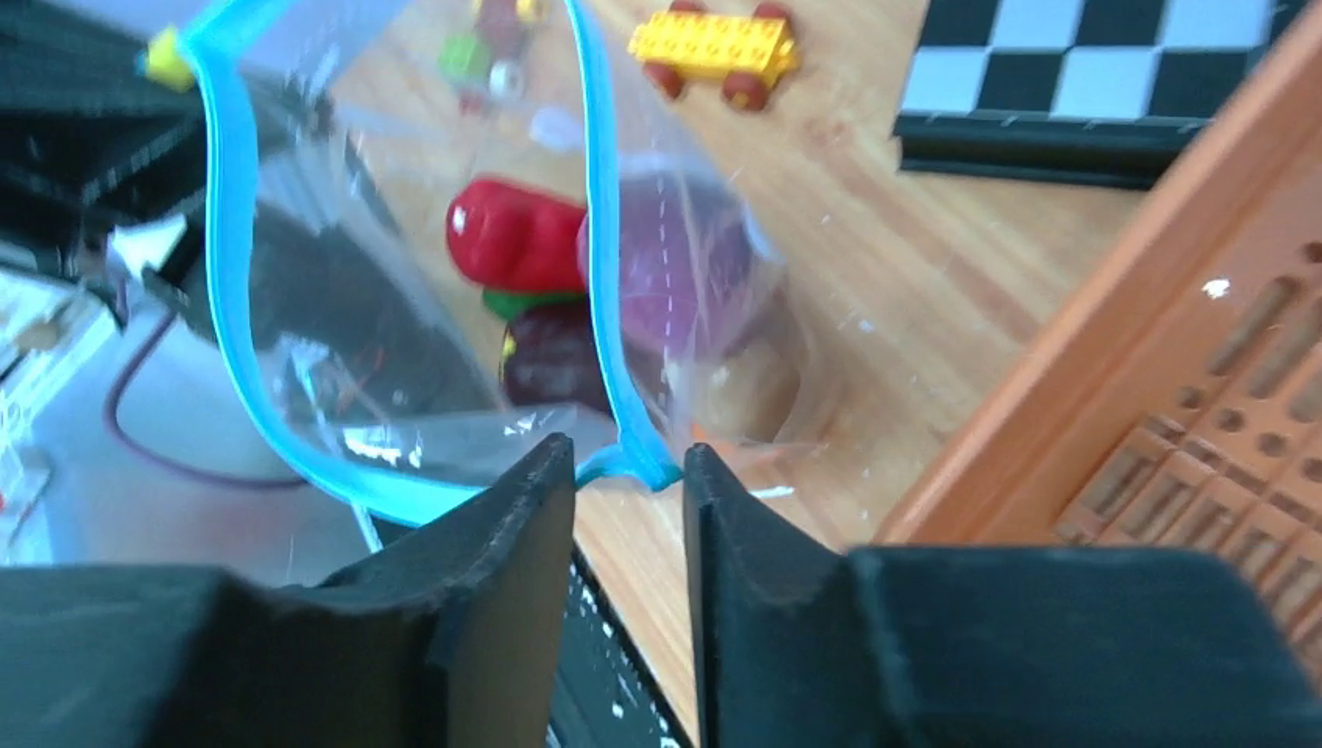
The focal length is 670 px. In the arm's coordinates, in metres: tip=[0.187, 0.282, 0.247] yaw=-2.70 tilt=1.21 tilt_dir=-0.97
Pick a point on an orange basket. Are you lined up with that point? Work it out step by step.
Orange basket: at (1140, 440)
Spot straight below the gripper: (818, 523)
Offset right in the image ≈ 0.143 m
Offset up in the image ≈ 0.027 m
Image right, in the arm's axes = (cos(yaw), sin(yaw)) = (cos(-2.70), sin(-2.70)) = (-0.904, -0.427)
Image up, in the arm's axes = (-sin(yaw), cos(yaw)) = (0.427, -0.904)
Move = offset right × image right + offset up × image up = 0.143 × (-0.904, -0.427) + 0.027 × (0.427, -0.904) = (-0.118, -0.085) m
Target = tip + move = (0.187, 0.282) + (-0.118, -0.085) = (0.069, 0.197) m
Distance to move = √((-0.118)² + (-0.085)²) = 0.145 m
Lined up (within 0.02 m)? 0.145 ≥ 0.02, so no
